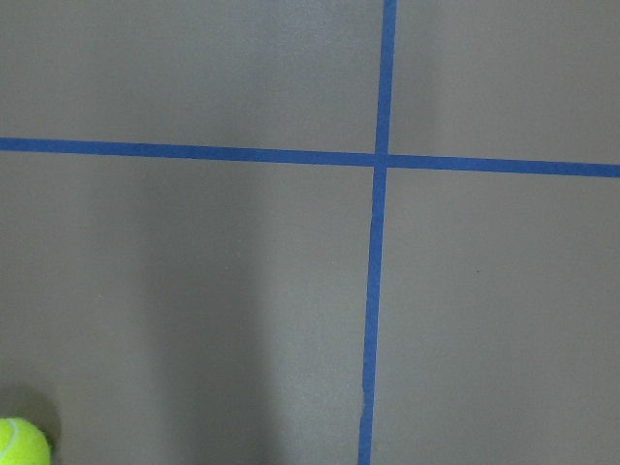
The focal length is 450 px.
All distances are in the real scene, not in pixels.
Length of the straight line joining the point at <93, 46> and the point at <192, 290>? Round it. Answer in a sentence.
The distance from the point at <93, 46> to the point at <192, 290> is 0.20 metres.
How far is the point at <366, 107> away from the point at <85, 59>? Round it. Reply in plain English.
Straight-line distance, the point at <366, 107> to the point at <85, 59>: 0.22 metres.
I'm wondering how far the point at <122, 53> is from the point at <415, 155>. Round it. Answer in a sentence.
In the real scene, the point at <415, 155> and the point at <122, 53> are separated by 0.24 metres, point to point.
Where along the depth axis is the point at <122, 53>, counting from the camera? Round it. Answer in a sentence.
In this image, the depth of the point at <122, 53> is roughly 0.35 metres.
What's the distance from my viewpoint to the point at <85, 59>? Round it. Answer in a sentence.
The camera is separated from the point at <85, 59> by 0.35 metres.
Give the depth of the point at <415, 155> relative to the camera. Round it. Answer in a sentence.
The camera's distance to the point at <415, 155> comes out to 0.35 metres.
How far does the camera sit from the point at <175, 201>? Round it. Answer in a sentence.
From the lens, the point at <175, 201> is about 0.35 metres away.
